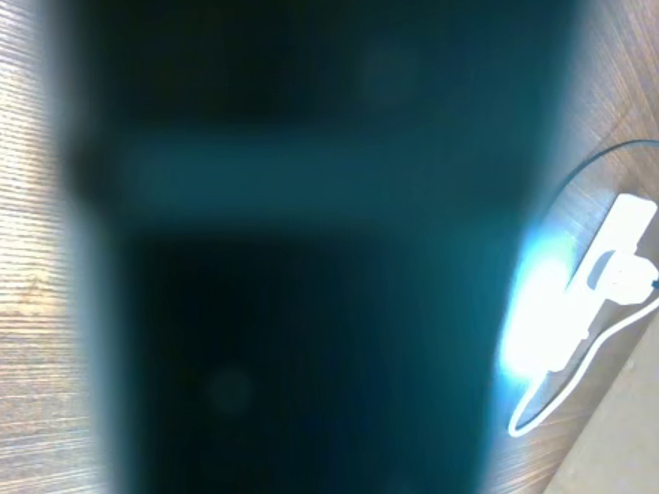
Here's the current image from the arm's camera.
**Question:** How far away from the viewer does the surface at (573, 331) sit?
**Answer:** Close to 0.580 m.

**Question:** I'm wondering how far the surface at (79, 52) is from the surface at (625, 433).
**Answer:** Straight line: 0.884 m.

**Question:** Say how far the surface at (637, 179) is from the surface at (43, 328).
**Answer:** Approximately 0.570 m.

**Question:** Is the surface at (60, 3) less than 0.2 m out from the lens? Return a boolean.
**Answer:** True

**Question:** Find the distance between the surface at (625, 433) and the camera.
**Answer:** Its depth is about 0.773 m.

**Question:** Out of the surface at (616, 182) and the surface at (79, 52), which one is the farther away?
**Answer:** That would be the surface at (616, 182).

